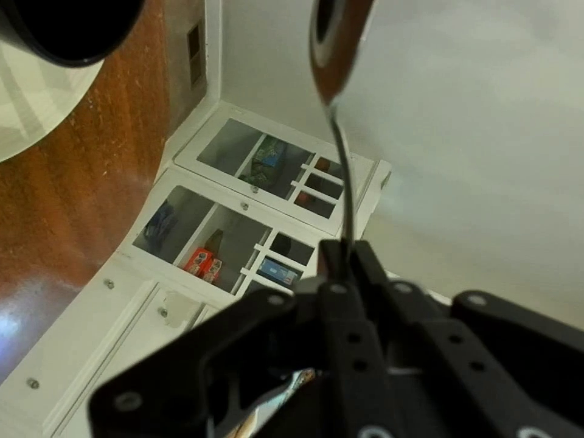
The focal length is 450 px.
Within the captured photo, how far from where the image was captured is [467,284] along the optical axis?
275.2cm

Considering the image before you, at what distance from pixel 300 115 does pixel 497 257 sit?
4.252 feet

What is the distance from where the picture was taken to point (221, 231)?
2.139 metres

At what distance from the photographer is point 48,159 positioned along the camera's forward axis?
32.3cm

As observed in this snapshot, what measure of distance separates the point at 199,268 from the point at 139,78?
1.661m

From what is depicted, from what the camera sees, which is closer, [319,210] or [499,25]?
[499,25]

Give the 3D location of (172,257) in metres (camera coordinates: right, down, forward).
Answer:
(-0.558, 0.180, 2.044)

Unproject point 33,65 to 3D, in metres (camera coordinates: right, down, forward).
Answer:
(-0.155, -0.092, 0.257)

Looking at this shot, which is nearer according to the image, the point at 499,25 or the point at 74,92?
the point at 74,92

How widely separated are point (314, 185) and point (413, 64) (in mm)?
714

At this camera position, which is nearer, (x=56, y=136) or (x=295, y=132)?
(x=56, y=136)

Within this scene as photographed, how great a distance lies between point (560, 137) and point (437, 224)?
78.7 cm

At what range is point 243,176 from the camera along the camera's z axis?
7.299 feet

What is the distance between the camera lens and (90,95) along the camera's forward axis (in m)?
0.340

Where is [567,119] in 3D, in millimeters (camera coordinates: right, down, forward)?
(1027, -373, 1754)

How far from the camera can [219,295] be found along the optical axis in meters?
1.835

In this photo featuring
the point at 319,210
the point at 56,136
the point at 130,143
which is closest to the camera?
the point at 56,136

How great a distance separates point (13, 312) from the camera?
0.360 meters

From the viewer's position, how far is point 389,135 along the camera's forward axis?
2163 mm

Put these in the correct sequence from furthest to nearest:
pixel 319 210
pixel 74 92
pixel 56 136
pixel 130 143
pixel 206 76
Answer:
pixel 206 76
pixel 319 210
pixel 130 143
pixel 56 136
pixel 74 92

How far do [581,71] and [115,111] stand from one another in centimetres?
172.3

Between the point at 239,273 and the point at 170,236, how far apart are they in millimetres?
413

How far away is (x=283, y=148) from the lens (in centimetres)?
235.8
